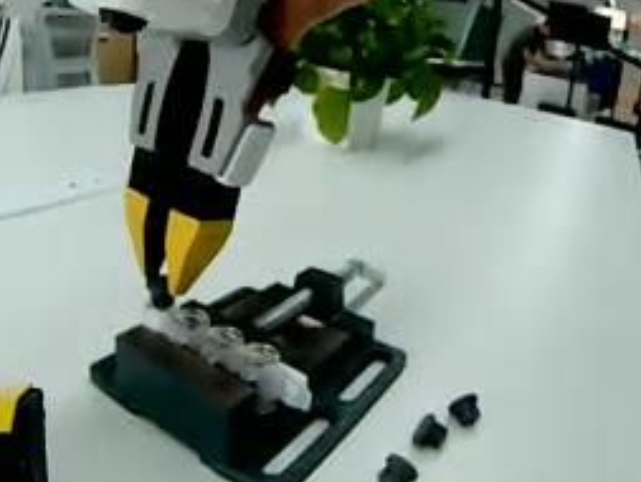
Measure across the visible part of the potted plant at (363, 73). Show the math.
Actual span: about 25.3 cm
Endpoints: (312, 99), (448, 31)
Apparent span = sqrt((448 - 312)^2 + (99 - 31)^2) = 152 px
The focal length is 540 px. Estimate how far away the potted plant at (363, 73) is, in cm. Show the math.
Distance from the camera = focal length * actual span / apparent span = 540 * 25.3 / 152 = 89.9 cm
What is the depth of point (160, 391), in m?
0.232
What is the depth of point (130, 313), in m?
0.343
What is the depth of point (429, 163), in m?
0.874
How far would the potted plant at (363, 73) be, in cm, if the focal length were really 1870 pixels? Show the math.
Distance from the camera = focal length * actual span / apparent span = 1870 * 25.3 / 152 = 311.3 cm
